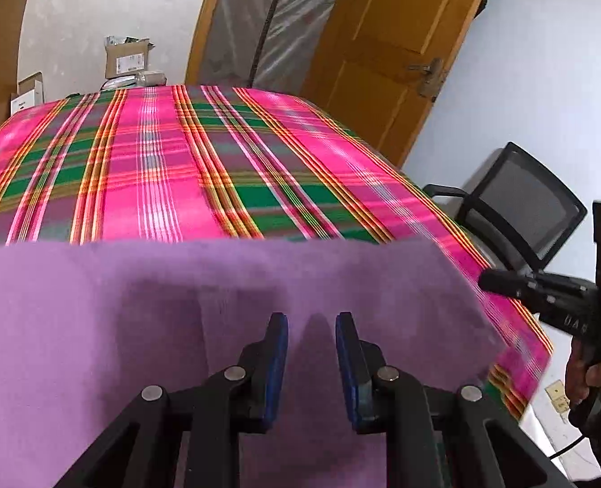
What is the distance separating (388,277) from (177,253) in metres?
0.142

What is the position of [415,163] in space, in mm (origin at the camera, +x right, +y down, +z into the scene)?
(571, -405, 1249)

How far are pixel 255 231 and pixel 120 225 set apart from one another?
11.7cm

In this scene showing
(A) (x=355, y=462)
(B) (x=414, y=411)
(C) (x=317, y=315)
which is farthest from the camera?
(C) (x=317, y=315)

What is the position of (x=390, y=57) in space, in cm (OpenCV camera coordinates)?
(40.2, -86.3, 100.5)

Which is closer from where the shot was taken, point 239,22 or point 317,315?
point 317,315

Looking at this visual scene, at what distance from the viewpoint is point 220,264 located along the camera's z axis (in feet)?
0.525

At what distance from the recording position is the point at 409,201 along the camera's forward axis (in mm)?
363

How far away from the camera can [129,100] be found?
396 millimetres

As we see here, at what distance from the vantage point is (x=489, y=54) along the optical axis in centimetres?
77.3

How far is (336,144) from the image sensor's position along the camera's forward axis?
444mm

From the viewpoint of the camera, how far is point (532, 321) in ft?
0.830

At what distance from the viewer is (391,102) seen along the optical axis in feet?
3.491

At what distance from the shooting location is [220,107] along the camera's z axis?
44.4 cm

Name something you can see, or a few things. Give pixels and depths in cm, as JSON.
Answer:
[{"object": "plaid-covered desk", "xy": [146, 167], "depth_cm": 25.7}, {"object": "purple cloth", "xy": [91, 315], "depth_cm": 10.0}, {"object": "wooden door", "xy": [405, 45], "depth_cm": 91.3}, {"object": "black chair", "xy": [522, 202], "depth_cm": 79.3}]

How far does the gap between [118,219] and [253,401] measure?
0.653 feet

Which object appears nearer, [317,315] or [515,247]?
[317,315]

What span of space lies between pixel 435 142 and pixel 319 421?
133.1cm
